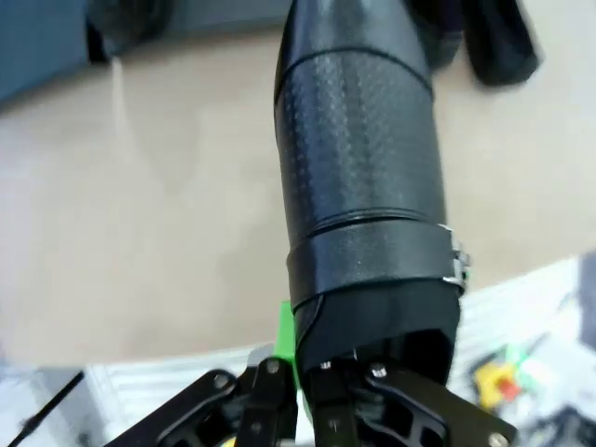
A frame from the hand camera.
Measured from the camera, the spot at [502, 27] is 30.0 centimetres away.
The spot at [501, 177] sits 40.6 centimetres from the camera.
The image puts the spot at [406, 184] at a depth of 11.3 centimetres.
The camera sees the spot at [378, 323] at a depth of 10.0 centimetres.
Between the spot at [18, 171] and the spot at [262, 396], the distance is 45.6 centimetres.
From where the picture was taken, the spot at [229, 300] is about 38.2 centimetres away.
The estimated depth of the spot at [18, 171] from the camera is 33.2 centimetres.
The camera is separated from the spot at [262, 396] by 9.4 centimetres.
